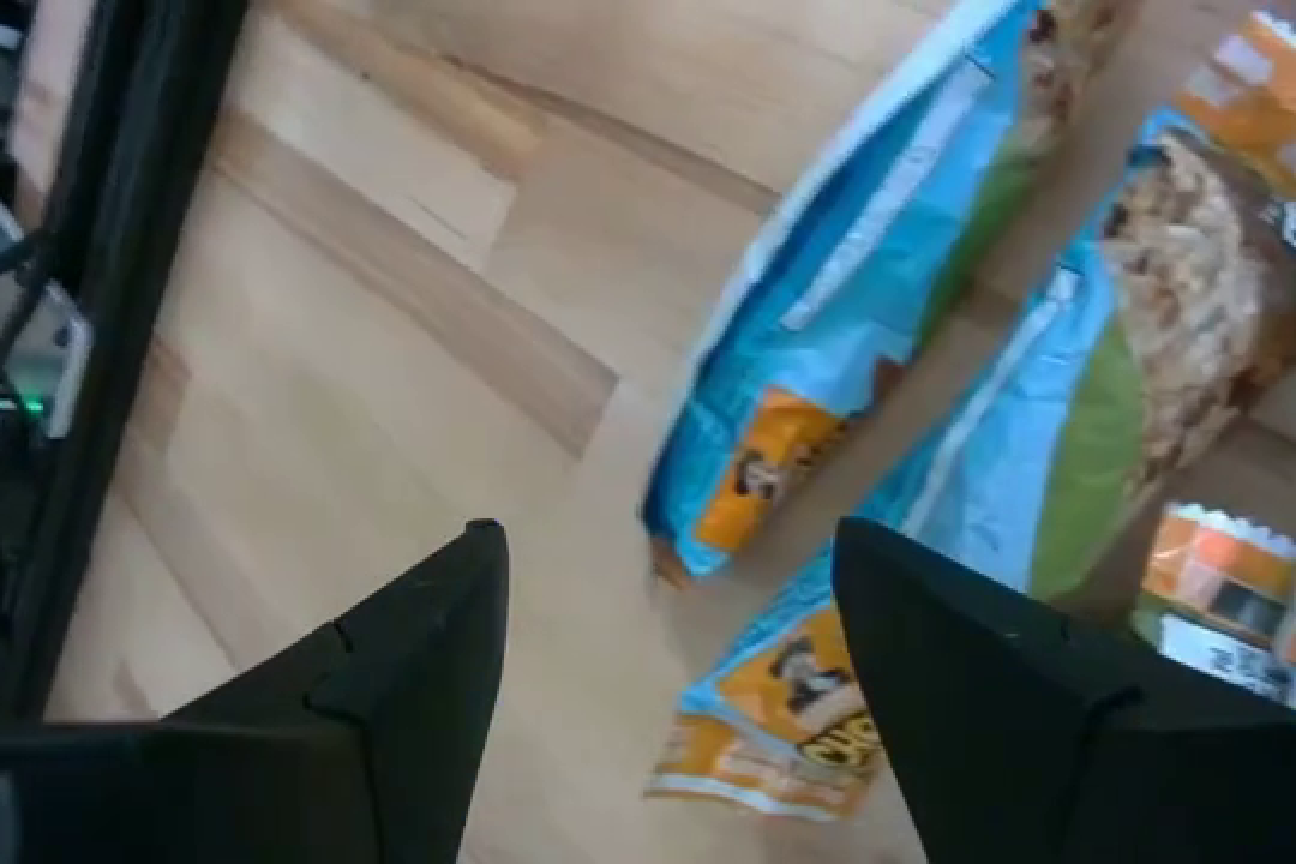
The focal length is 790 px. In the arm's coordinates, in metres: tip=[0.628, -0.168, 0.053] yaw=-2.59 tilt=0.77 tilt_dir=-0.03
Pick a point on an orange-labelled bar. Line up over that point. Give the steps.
Orange-labelled bar: at (1242, 598)
Where the gripper would land: (835, 530)
Gap right in the picture ≈ 0.061 m
Gap up in the picture ≈ -0.004 m
Picture right, in the arm's axes = (cos(yaw), sin(yaw)) = (cos(-2.59), sin(-2.59)) = (-0.852, -0.524)
Picture up, in the arm's axes = (-sin(yaw), cos(yaw)) = (0.524, -0.852)
Move = gap right × picture right + gap up × picture up = 0.061 × (-0.852, -0.524) + (-0.004) × (0.524, -0.852) = (-0.054, -0.029) m
Target = tip + move = (0.628, -0.168) + (-0.054, -0.029) = (0.574, -0.197) m
Length of the move = √((-0.054)² + (-0.029)²) = 0.061 m
Lined up to begin with (within 0.02 m)? 0.061 ≥ 0.02, so no
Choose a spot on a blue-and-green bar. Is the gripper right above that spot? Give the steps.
Blue-and-green bar: at (1100, 382)
Where the gripper would land: (835, 530)
Gap right in the picture ≈ 0.047 m
Gap up in the picture ≈ 0.024 m
Picture right, in the arm's axes = (cos(yaw), sin(yaw)) = (cos(-2.59), sin(-2.59)) = (-0.852, -0.524)
Picture up, in the arm's axes = (-sin(yaw), cos(yaw)) = (0.524, -0.852)
Move = gap right × picture right + gap up × picture up = 0.047 × (-0.852, -0.524) + 0.024 × (0.524, -0.852) = (-0.027, -0.045) m
Target = tip + move = (0.628, -0.168) + (-0.027, -0.045) = (0.601, -0.213) m
Length of the move = √((-0.027)² + (-0.045)²) = 0.052 m
Lined up (within 0.02 m)? 0.052 ≥ 0.02, so no
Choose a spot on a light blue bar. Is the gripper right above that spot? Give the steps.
Light blue bar: at (872, 303)
Where the gripper would land: (835, 530)
Gap right in the picture ≈ 0.016 m
Gap up in the picture ≈ 0.038 m
Picture right, in the arm's axes = (cos(yaw), sin(yaw)) = (cos(-2.59), sin(-2.59)) = (-0.852, -0.524)
Picture up, in the arm's axes = (-sin(yaw), cos(yaw)) = (0.524, -0.852)
Move = gap right × picture right + gap up × picture up = 0.016 × (-0.852, -0.524) + 0.038 × (0.524, -0.852) = (0.006, -0.041) m
Target = tip + move = (0.628, -0.168) + (0.006, -0.041) = (0.634, -0.209) m
Length of the move = √(0.006² + (-0.041)²) = 0.041 m
Lined up (within 0.02 m)? 0.041 ≥ 0.02, so no
